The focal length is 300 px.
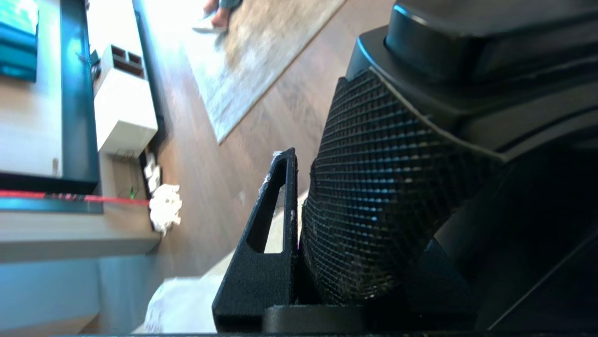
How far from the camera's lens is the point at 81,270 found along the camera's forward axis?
293.1 cm

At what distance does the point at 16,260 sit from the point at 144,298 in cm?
89.3

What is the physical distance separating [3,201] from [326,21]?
7.314 ft

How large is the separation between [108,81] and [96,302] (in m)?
2.107

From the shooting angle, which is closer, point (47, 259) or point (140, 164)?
point (47, 259)

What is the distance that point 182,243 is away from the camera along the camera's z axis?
221.7 centimetres

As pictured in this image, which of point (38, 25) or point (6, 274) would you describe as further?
point (38, 25)

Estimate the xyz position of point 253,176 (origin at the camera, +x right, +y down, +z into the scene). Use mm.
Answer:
(-282, 26, 1840)

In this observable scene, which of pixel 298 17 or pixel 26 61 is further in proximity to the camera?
pixel 26 61

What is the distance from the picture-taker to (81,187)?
7.327 feet

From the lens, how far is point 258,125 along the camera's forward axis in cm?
188.2

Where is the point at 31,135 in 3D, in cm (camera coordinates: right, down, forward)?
(-196.8, -27.4, 219.6)

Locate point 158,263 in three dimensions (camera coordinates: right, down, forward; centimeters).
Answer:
(-113.2, 72.9, 239.9)

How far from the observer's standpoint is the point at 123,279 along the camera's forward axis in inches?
110.16

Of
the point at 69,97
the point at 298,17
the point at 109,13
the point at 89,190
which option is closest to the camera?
the point at 298,17

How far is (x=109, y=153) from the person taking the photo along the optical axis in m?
2.554

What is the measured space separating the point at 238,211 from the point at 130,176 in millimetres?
1290

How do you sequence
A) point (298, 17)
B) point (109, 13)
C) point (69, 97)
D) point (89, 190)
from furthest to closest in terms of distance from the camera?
point (109, 13) → point (69, 97) → point (89, 190) → point (298, 17)

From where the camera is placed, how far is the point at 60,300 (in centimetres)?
271.1

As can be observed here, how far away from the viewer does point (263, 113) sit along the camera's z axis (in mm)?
1866

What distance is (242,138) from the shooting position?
1964mm

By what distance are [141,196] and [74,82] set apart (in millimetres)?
1300

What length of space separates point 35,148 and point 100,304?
5.786 ft
